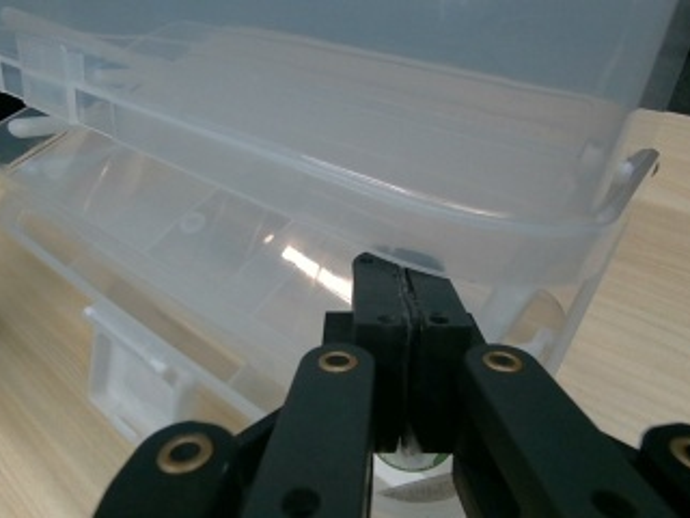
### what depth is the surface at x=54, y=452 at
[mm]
About 283 millimeters.

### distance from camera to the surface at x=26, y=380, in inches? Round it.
It's about 13 inches away.

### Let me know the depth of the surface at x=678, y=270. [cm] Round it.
Its depth is about 30 centimeters.

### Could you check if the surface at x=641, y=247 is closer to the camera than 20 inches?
Yes.

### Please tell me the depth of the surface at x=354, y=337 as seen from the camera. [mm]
83 millimeters from the camera.

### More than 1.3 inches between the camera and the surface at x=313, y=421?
Yes.

